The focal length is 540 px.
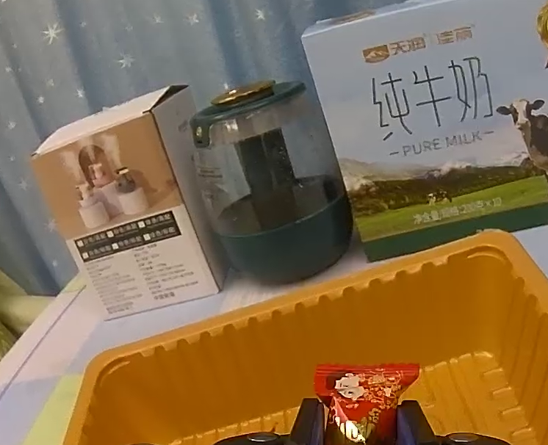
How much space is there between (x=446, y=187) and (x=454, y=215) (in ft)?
0.08

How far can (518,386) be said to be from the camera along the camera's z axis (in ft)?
0.86

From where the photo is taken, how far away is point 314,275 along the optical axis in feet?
1.57

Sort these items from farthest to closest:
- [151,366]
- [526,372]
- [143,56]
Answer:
[143,56] > [151,366] > [526,372]

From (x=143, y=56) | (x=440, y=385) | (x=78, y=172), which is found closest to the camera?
(x=440, y=385)

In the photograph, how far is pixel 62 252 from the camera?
1.20 m

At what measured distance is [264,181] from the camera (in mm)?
449

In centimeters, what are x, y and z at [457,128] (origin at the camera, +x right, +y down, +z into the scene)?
(14.1, -7.5, 40.9)

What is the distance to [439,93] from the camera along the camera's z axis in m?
0.40

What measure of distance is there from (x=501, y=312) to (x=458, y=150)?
17.1cm

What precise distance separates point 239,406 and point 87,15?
0.76m

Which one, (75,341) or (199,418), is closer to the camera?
(199,418)

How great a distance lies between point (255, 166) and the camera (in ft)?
1.45

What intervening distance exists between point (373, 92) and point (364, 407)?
0.32 meters

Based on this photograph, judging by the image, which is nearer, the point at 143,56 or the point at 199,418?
the point at 199,418

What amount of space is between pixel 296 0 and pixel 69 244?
0.43 m

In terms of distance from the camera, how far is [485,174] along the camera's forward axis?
0.42 m

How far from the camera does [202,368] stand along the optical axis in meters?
0.32

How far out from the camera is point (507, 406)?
0.26 metres

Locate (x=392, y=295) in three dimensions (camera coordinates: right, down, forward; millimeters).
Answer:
(66, 41, 302)

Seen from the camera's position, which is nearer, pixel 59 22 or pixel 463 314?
pixel 463 314

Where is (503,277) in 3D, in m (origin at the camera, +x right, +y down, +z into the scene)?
(0.124, 0.029, 0.280)

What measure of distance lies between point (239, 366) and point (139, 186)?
0.22 metres
